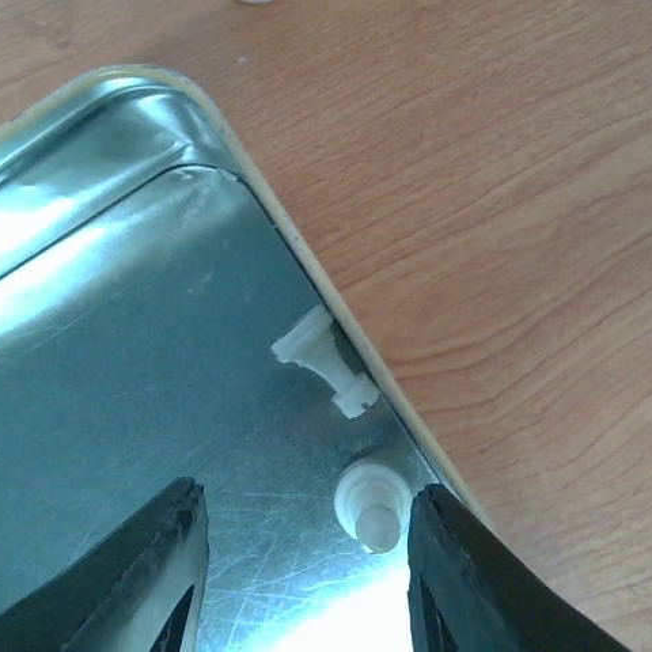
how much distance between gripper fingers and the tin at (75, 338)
Around 9.1 cm to the tin at (75, 338).
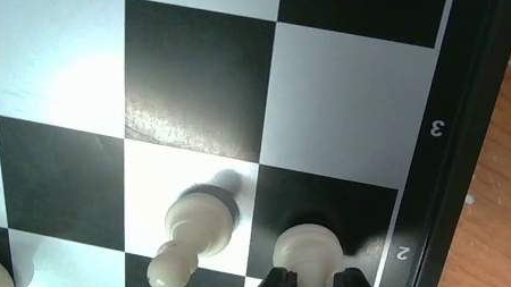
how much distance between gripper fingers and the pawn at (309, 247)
Around 0.8 cm to the pawn.
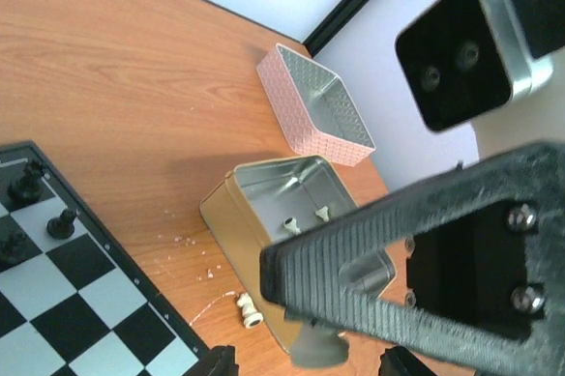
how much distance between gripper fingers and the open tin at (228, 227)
Around 26.6 cm to the open tin at (228, 227).
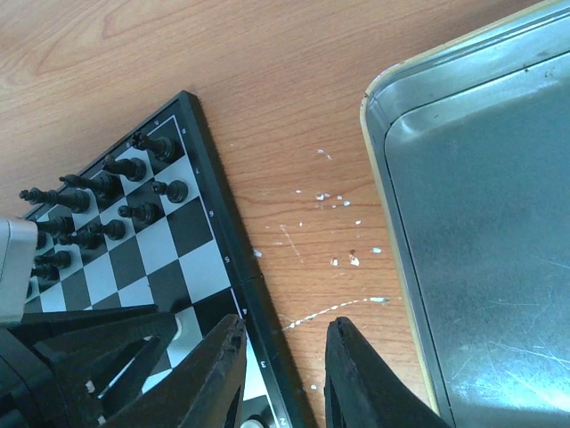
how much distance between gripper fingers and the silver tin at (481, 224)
Around 12.1 cm to the silver tin at (481, 224).
